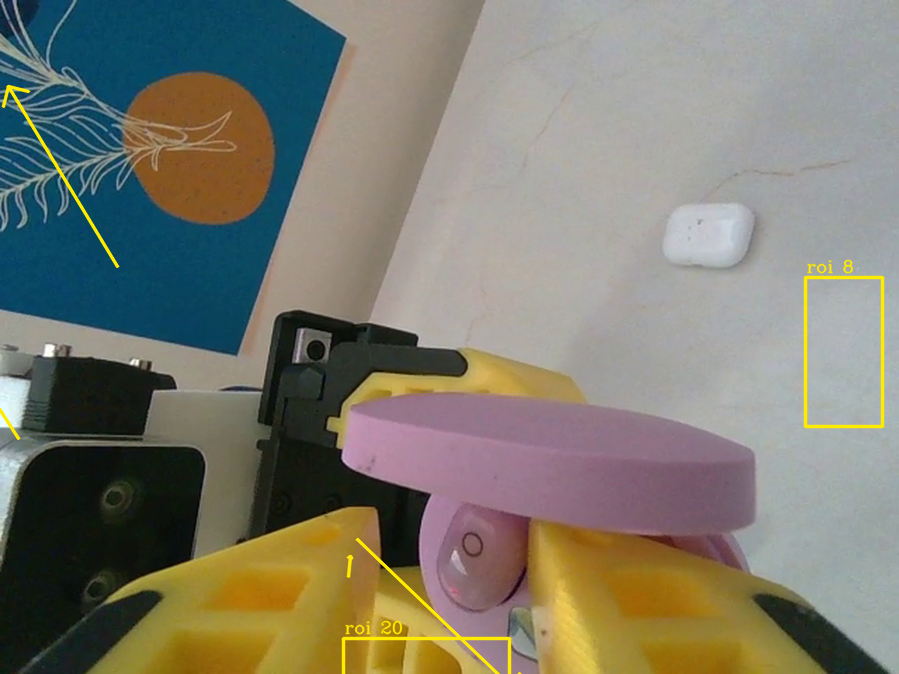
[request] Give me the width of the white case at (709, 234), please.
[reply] about 0.057 m
